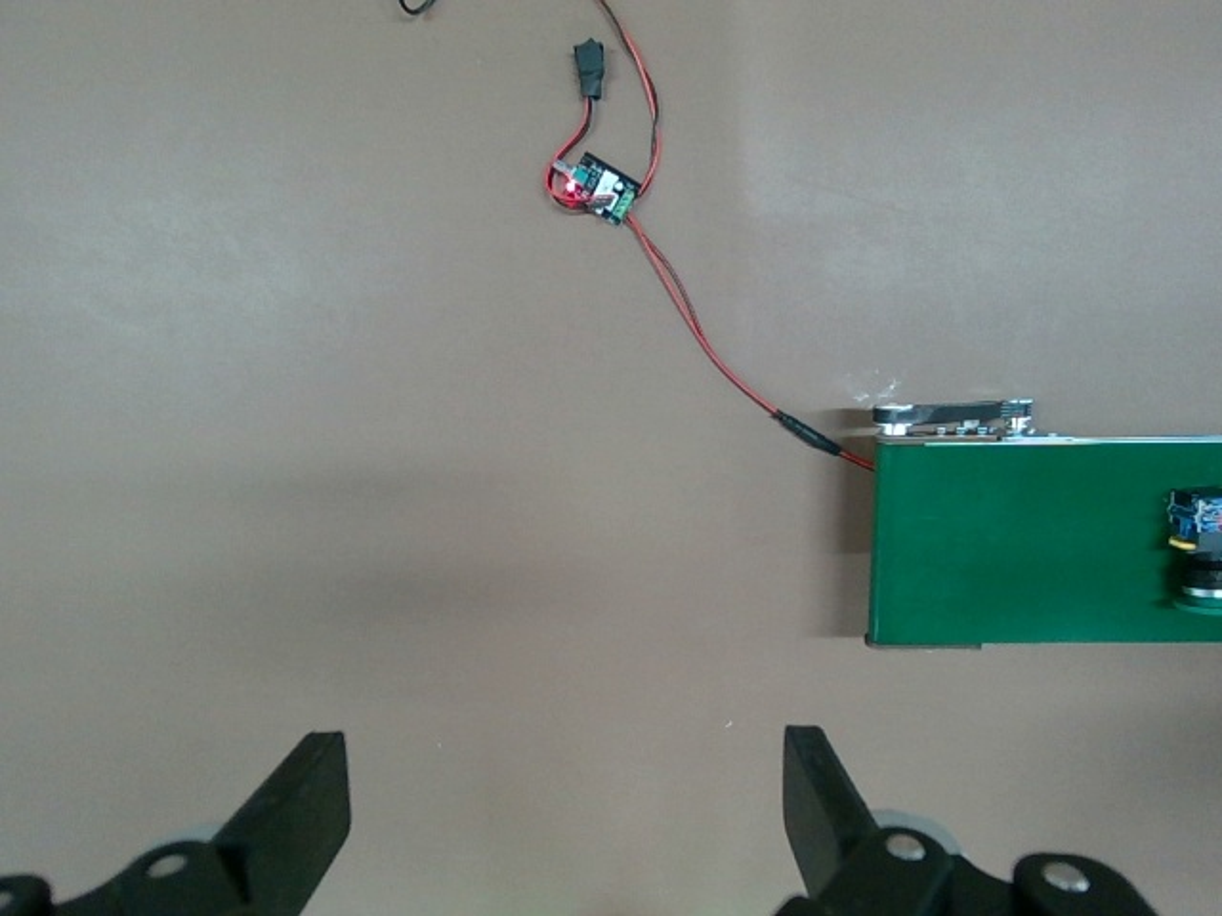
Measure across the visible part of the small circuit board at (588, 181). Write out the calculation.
True span ≈ 6.4 cm
Edges: (556, 162), (630, 206)
Apparent span = √((630 − 556)² + (206 − 162)²) = 86 px
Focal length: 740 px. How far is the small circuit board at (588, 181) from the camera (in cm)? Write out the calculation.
Distance = focal length × true span / apparent span = 740 × 6.4 / 86 = 55.1 cm
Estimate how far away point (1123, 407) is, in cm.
57.4
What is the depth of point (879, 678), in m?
0.621
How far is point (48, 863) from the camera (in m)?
0.679
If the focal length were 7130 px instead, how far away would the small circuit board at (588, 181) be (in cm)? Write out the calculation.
Distance = focal length × true span / apparent span = 7130 × 6.4 / 86 = 530.6 cm
